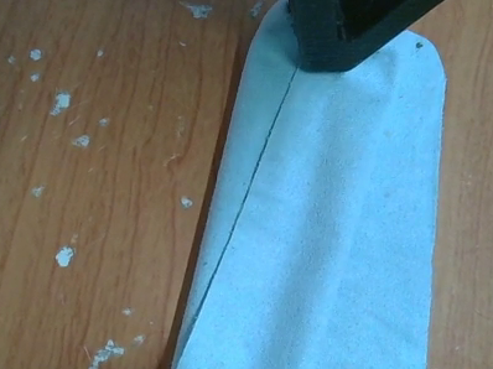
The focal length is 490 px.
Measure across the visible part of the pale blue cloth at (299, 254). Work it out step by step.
Real size: about 6.5 cm
Opposite edges: (202, 247), (431, 264)
Size in the image = sqrt((431 - 202)^2 + (264 - 247)^2) = 230 px
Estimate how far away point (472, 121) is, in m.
0.147
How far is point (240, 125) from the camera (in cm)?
13.2
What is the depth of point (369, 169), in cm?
13.3
